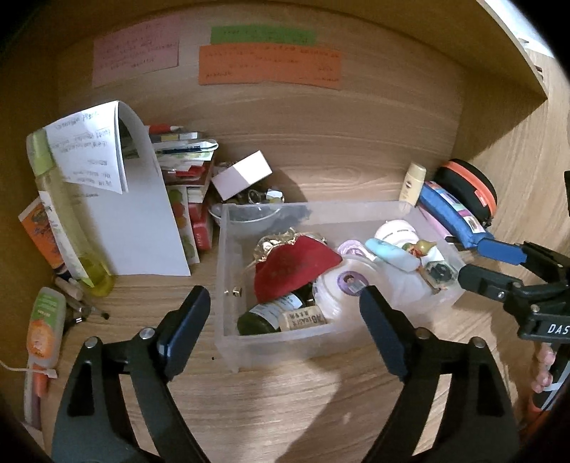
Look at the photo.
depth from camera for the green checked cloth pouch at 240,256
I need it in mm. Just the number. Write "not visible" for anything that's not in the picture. not visible
How far off is the point at 217,378 from the dark bottle at 263,316? I need it in mm. Just the number. Write "not visible" for anything that's not in the picture. 80
Length of the straight line joining the point at 283,168 and the white box at 242,175? I need it in mm. Just the number. Write "not visible" for anything that's not in the picture. 98
What's the depth of the point at 430,143 in this frame? I need it in mm. Just the number. 350
Are the camera and the point at 342,97 separated by more than 100 millimetres? Yes or no? Yes
